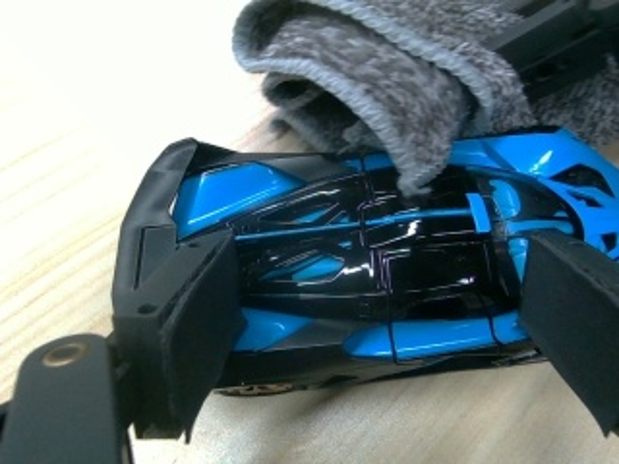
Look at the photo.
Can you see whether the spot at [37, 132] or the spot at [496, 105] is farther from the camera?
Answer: the spot at [37, 132]
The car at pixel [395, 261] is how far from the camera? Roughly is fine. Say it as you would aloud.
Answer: ten centimetres
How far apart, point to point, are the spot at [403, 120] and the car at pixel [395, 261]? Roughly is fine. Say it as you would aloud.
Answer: three centimetres
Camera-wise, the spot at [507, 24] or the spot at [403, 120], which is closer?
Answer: the spot at [403, 120]
